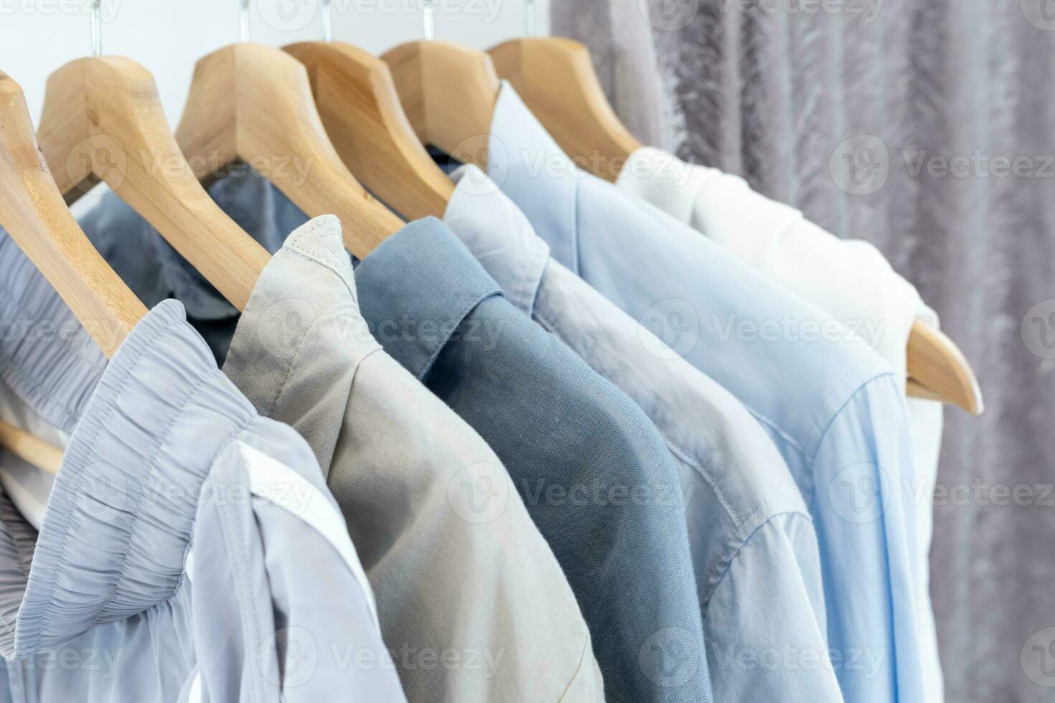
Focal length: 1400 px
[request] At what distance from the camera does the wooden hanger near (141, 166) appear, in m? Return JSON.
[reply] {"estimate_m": 0.754}
